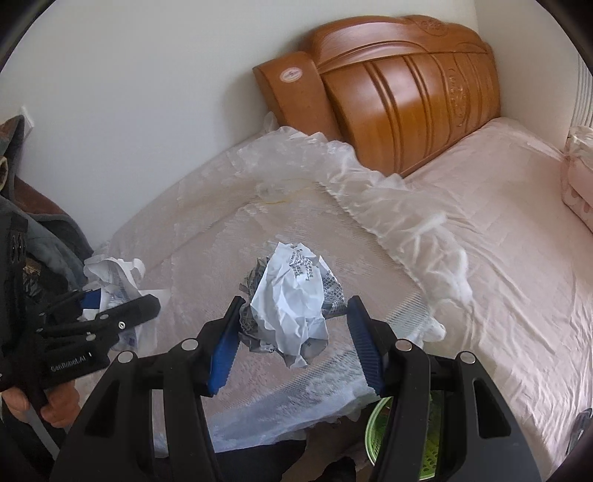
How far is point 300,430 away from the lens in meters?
0.538

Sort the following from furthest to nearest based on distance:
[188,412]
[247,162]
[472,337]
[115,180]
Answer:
[115,180], [472,337], [247,162], [188,412]

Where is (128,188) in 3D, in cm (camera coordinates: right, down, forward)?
(-48.6, -16.1, 51.5)

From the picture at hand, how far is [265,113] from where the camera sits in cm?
57.4

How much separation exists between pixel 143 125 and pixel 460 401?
0.700 meters

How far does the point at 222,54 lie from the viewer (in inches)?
16.26

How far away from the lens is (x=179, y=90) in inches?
16.93

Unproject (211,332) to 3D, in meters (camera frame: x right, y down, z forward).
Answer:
(-0.035, 0.036, 0.084)

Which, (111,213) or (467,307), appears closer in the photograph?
(467,307)

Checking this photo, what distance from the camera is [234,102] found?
1.701 feet

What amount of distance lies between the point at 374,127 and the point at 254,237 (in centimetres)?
48.6

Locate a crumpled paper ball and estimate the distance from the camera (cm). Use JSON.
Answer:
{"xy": [293, 300], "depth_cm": 9.6}

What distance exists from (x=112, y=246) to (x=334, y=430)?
107.9cm

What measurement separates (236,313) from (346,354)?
15.5cm

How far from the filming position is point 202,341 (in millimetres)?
78

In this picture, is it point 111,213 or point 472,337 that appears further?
point 111,213

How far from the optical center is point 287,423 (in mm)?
238

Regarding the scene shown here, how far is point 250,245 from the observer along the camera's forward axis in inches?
13.16
